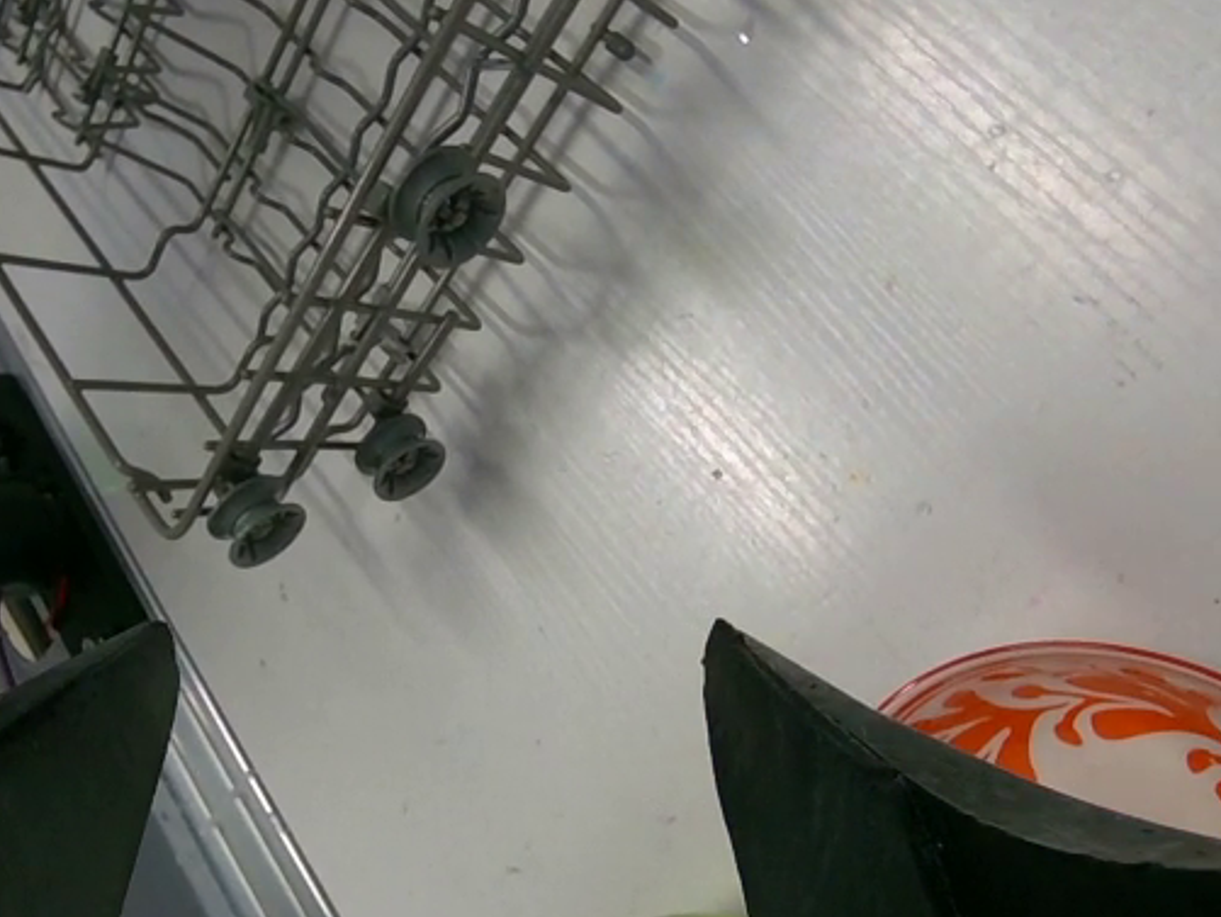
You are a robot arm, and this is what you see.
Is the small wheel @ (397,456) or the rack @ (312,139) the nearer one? the small wheel
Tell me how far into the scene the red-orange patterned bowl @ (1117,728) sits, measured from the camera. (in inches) 9.1 in
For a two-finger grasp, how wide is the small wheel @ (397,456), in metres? 0.030 m
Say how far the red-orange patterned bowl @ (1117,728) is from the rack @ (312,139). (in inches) 14.1 in
